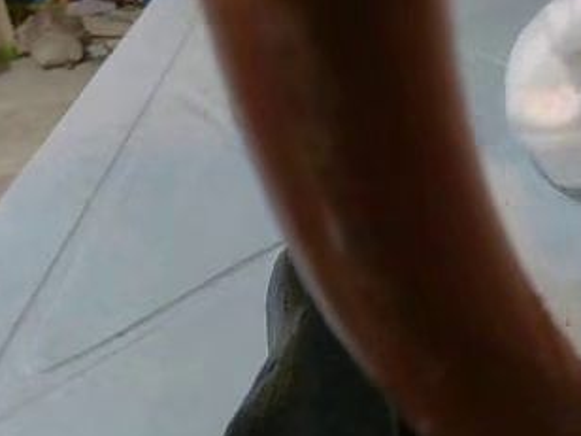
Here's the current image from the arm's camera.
How far is the red bar seen at column 344, row 218 from me, looking through this camera? Roughly is fine.
2 inches
Depth of the surface at column 306, row 125 from the viewer? Roughly is fine.
2 inches
dist the surface at column 89, row 425 to the red bar seen at column 344, row 218? Roughly is fine.
4 inches
Is the surface at column 89, row 425 nearer than 9.1 inches to the camera or not? Answer yes or no.
yes
